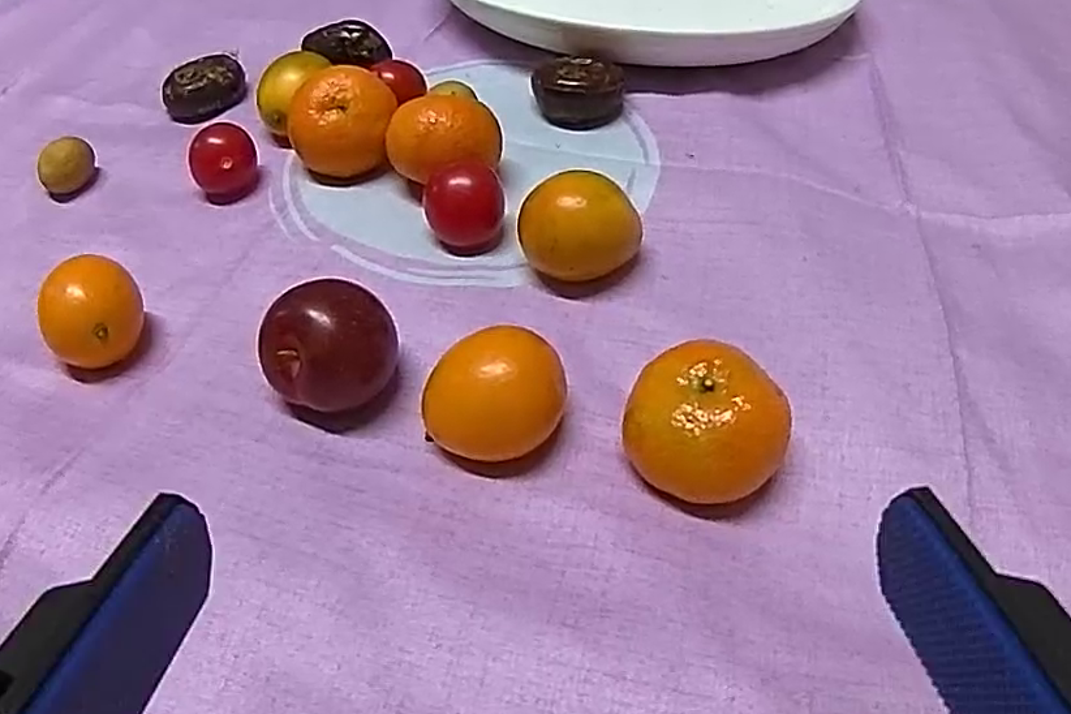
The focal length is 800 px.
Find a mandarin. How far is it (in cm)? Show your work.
Location: (706, 424)
Endpoints: (636, 379), (777, 473)
Apparent size = √((777 - 636)² + (473 - 379)²) = 169 px
Actual size ≈ 4.3 cm
Depth = focal length × actual size / apparent size = 800 × 4.3 / 169 = 20.4 cm
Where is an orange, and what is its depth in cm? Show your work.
Location: (495, 394)
Endpoints: (451, 455), (543, 339)
Apparent size = √((543 - 451)² + (455 - 339)²) = 148 px
Actual size ≈ 3.9 cm
Depth = focal length × actual size / apparent size = 800 × 3.9 / 148 = 21.1 cm
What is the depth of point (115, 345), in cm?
23.0
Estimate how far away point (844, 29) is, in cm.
43.1
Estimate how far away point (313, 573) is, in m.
0.178
